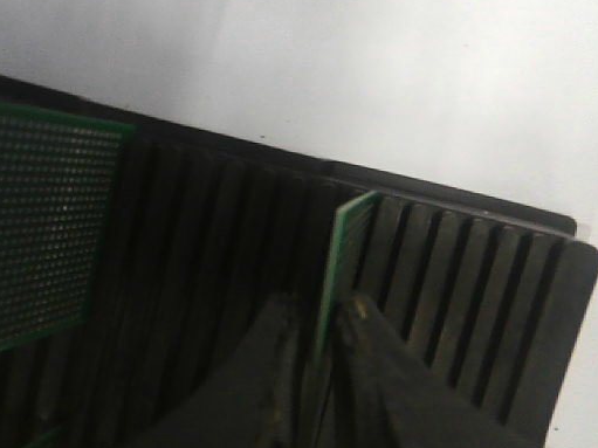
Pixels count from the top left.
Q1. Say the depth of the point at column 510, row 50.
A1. It's roughly 20.5 cm from the lens.

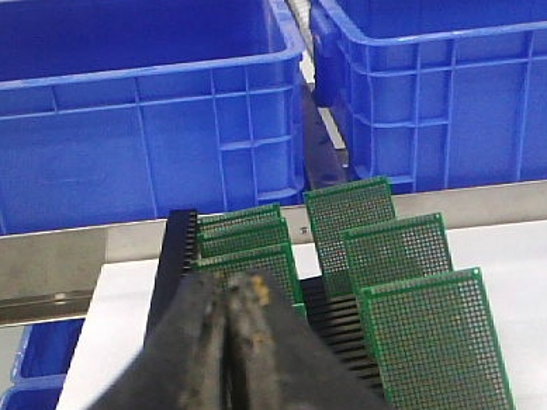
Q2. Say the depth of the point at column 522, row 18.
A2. It's roughly 87.1 cm from the lens.

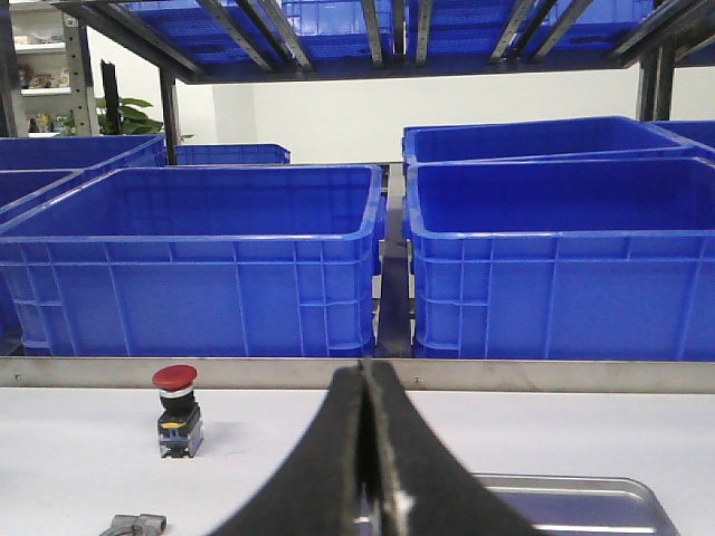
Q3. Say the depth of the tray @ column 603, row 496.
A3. It's roughly 42.3 cm from the lens.

